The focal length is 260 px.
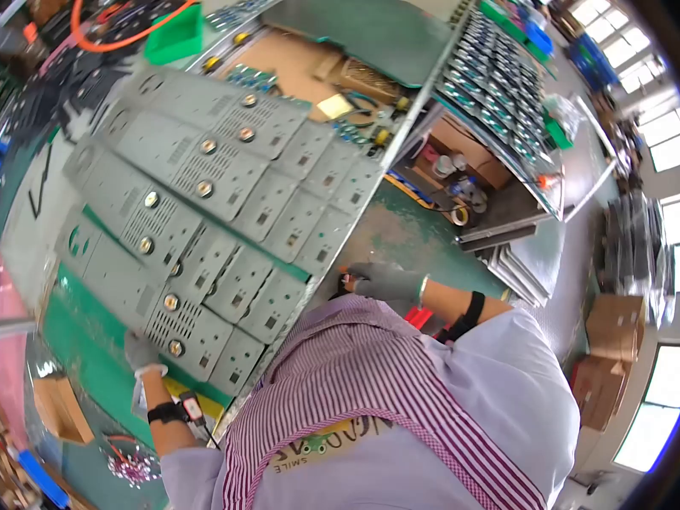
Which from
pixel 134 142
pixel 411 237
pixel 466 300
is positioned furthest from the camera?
pixel 411 237

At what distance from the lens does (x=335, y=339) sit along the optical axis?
0.38m

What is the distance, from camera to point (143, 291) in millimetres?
426

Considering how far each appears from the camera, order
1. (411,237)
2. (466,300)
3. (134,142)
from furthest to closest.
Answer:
(411,237) > (134,142) > (466,300)

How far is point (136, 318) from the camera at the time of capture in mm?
417

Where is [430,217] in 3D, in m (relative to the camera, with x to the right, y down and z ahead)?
(0.530, -0.213, 1.449)

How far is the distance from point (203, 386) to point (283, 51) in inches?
37.62

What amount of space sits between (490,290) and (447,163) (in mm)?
938

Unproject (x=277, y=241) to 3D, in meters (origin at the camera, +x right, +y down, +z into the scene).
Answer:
(-0.118, -0.026, 0.488)

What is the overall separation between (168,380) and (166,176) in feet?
1.45

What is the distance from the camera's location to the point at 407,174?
135.0 centimetres

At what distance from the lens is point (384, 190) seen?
139.2cm

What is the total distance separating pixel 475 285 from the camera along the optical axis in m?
1.55

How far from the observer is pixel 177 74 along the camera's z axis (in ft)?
1.58

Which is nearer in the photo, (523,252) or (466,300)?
(466,300)

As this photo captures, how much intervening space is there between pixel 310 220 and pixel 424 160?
106.1cm

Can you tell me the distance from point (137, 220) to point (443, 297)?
581 mm

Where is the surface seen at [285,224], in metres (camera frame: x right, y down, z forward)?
(-0.106, -0.059, 0.503)

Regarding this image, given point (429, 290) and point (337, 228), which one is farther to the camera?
point (337, 228)

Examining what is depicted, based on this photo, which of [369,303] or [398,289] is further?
[369,303]

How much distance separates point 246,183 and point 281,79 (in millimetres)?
425

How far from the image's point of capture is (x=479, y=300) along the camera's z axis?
333 millimetres

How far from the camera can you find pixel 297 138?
1.635ft
